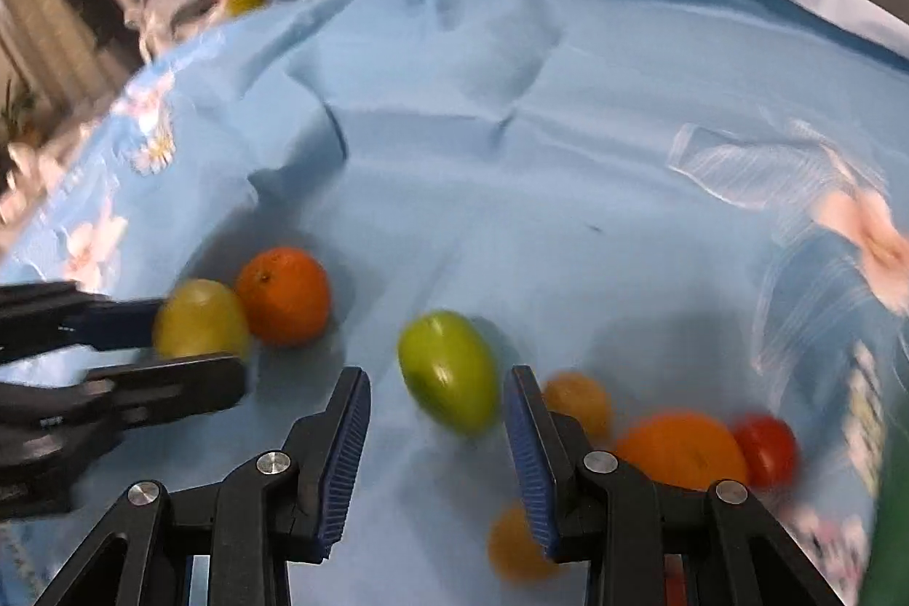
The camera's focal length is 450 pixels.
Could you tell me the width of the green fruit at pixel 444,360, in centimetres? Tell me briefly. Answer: Looks like 3.0 cm.
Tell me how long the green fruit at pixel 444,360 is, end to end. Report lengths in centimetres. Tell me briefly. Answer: close to 4.4 cm
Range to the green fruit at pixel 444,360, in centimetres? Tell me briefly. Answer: I'd estimate 14.4 cm.
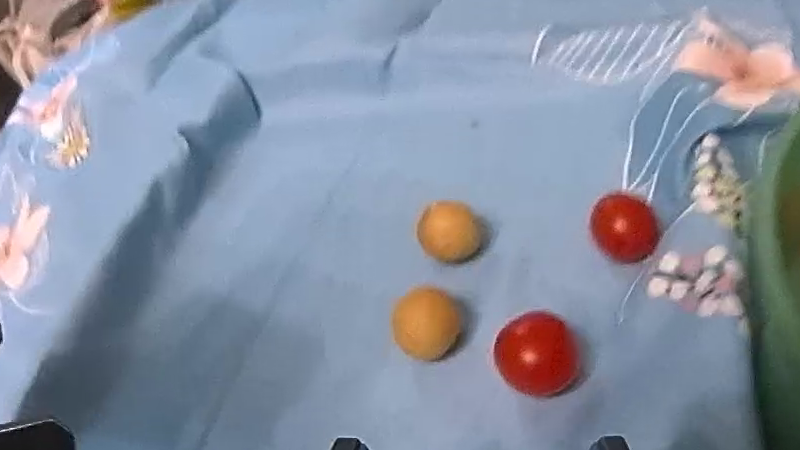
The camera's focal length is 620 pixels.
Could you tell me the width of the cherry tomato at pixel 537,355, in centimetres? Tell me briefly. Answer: Looks like 2.7 cm.
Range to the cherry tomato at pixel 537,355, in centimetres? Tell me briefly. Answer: I'd estimate 20.1 cm.
